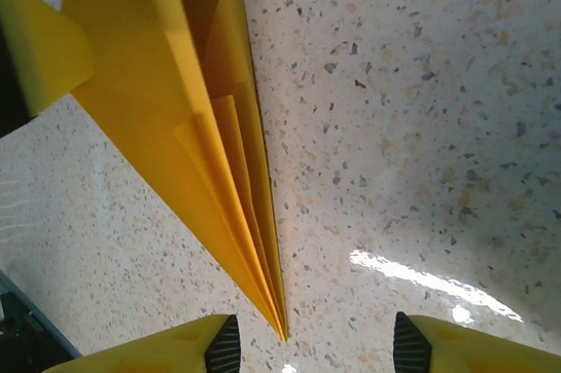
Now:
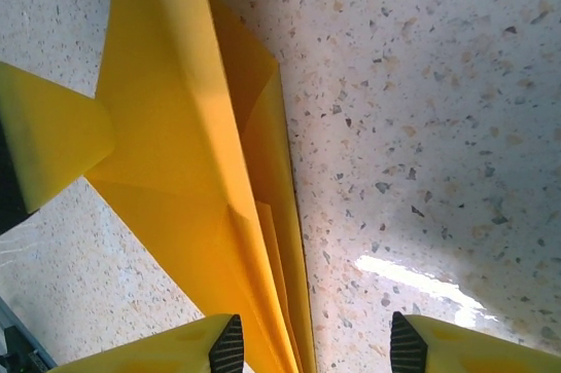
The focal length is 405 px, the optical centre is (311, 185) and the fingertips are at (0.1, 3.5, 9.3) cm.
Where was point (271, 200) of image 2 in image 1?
[233, 93]
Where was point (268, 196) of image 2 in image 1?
[230, 91]
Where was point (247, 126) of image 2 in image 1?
[210, 30]
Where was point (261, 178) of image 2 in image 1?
[224, 73]
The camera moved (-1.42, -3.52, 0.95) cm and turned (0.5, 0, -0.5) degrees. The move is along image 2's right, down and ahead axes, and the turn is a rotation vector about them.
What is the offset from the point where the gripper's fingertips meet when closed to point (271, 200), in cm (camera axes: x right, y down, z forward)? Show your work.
Same point in image 1: (233, 93)
Lens distortion: small
Corrected for the turn = (233, 93) rotated by (-0.5, 0, 0.5) degrees = (234, 96)
Shift in y = 96 - 200 = -104 px
Pixels from centre = 96 - 185 = -89 px
Depth = (focal length * move down - pixels from centre * move ahead) / shift = (405 * (-3.52) - (-89) * 0.95) / (-104) = (-1425.6 - (-84.55)) / (-104) = -1341.05 / (-104) = 12.9 cm
Right of the camera = (x - centre x) * depth / focal length = (271 - 311) * 12.9 / 405 = -1.3 cm
Down from the camera = (y - centre y) * depth / focal length = (200 - 185) * 12.9 / 405 = 0.5 cm
From the fingertips = (right, down, depth) - fingertips = (-1.3, 0.5, 12.9) - (0.1, 3.5, 9.3) = (-1.4, -3.0, 3.6) cm
If I closed now, would that point be between the fingertips? no
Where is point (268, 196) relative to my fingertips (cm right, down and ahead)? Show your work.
Same point in image 1: (230, 91)
Lens distortion: small
Corrected for the turn = (230, 91) rotated by (-0.5, 0, 0.5) degrees = (231, 94)
Shift in y = 94 - 196 = -102 px
Pixels from centre = 94 - 185 = -91 px
Depth = (focal length * move down - pixels from centre * move ahead) / shift = (405 * (-3.52) - (-91) * 0.95) / (-102) = (-1425.6 - (-86.45)) / (-102) = -1339.15 / (-102) = 13.1 cm
Right of the camera = (x - centre x) * depth / focal length = (268 - 311) * 13.1 / 405 = -1.4 cm
Down from the camera = (y - centre y) * depth / focal length = (196 - 185) * 13.1 / 405 = 0.4 cm
From the fingertips = (right, down, depth) - fingertips = (-1.4, 0.4, 13.1) - (0.1, 3.5, 9.3) = (-1.5, -3.1, 3.8) cm
If I closed now, would that point be between the fingertips? no
